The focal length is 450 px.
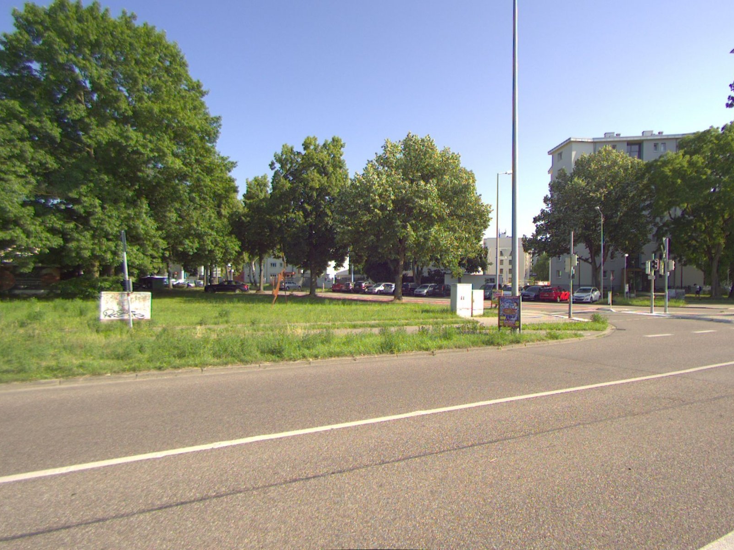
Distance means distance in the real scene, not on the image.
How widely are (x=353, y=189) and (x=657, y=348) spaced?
21111 millimetres

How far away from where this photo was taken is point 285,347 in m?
9.04

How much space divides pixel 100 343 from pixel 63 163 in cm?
2942

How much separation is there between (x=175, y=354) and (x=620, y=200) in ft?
210

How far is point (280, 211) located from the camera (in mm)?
37329

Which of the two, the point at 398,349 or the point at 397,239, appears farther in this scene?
the point at 397,239

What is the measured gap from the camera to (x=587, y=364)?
8409 mm

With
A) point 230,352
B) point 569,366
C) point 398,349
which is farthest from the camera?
point 398,349

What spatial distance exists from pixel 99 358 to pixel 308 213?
30854 millimetres

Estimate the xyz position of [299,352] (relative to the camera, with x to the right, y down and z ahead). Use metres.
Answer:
(-1.33, 1.48, 8.98)

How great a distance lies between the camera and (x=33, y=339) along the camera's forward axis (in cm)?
919

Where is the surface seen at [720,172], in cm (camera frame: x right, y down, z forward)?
(3467, -968, 4322)

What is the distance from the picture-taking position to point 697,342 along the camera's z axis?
1161cm

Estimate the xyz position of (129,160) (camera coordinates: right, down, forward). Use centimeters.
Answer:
(-1626, -754, 3156)

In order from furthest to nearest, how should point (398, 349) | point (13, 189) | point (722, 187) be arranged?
point (722, 187) → point (13, 189) → point (398, 349)

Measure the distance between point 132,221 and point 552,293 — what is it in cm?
3768

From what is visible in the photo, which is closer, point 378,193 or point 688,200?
point 378,193

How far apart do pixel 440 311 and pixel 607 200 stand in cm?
3810

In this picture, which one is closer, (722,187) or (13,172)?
(13,172)

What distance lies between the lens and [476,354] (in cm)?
986

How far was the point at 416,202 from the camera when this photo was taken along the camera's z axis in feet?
101

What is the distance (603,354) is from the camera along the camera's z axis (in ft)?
31.4

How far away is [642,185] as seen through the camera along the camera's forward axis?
54386 millimetres
